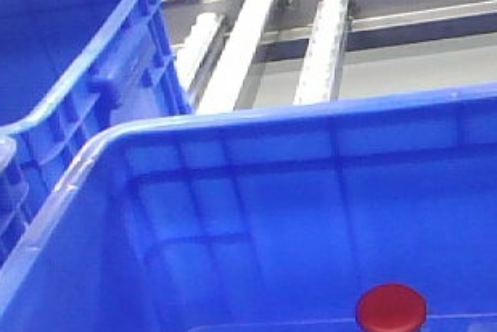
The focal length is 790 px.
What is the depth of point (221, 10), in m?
1.107
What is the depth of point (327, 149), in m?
0.454
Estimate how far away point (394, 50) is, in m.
1.082
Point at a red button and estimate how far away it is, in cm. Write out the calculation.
Position in the image: (391, 310)
Opposite edges: (357, 311), (425, 311)
Size in the image = 425 − 357 = 68 px
Actual size ≈ 3.6 cm
Depth = focal length × actual size ÷ size in the image = 790 × 3.6 ÷ 68 = 41.8 cm
